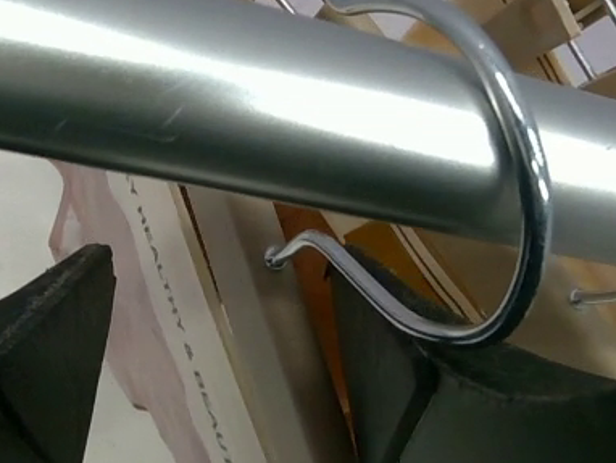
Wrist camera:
I'd like the distance from the camera to point (x=265, y=31). Use centimeters. Return JSON. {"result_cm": 6.0}
Is point (x=449, y=360) less than 4 centimetres from the camera? Return JSON. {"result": false}
Determine whether point (x=468, y=360) is located at a distance greater than 10 centimetres from the camera. Return JSON. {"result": false}
What's the extra depth of point (x=21, y=255) beyond point (x=592, y=173)? Use centimeters. Return JSON. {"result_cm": 39.3}
Report the depth value at point (x=470, y=78). Use centimeters. Return JSON. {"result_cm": 7.0}
